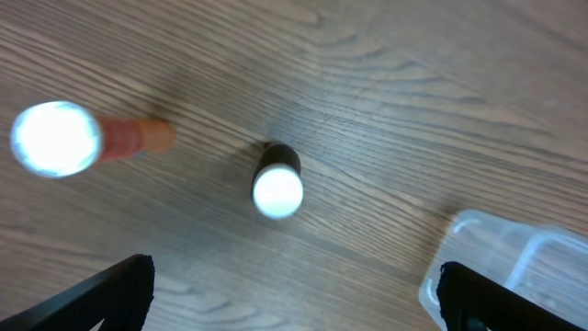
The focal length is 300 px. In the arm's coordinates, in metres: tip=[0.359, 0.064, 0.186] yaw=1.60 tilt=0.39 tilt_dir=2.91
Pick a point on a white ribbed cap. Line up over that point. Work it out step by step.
White ribbed cap: pixel (278, 189)
Spot straight below the gripper: (279, 211)
Error right in the image ≈ -0.001 m
Error up in the image ≈ 0.013 m
Image right, in the arm's axes = (cos(yaw), sin(yaw)) = (cos(1.60), sin(1.60)) = (-0.029, 1.000)
Image up, in the arm's axes = (-sin(yaw), cos(yaw)) = (-1.000, -0.029)
Move = error right × image right + error up × image up = -0.001 × (-0.029, 1.000) + 0.013 × (-1.000, -0.029) = (-0.013, -0.001) m
Goal = tip + move = (0.359, 0.064) + (-0.013, -0.001) = (0.346, 0.063) m
Length of the move = √((-0.013)² + (-0.001)²) = 0.013 m
Lined up already (within 0.02 m)? 0.013 < 0.02, so yes
